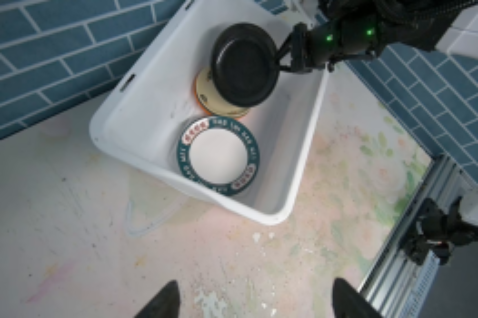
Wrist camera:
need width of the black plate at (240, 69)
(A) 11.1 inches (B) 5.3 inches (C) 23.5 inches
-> B
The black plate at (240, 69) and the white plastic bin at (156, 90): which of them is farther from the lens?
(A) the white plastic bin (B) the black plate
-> B
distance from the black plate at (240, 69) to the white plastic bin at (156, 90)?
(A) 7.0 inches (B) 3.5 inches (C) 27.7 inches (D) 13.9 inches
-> A
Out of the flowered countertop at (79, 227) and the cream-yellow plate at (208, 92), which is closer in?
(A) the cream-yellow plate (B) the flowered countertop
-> B
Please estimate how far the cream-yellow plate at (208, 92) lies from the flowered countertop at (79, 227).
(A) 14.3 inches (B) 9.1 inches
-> A
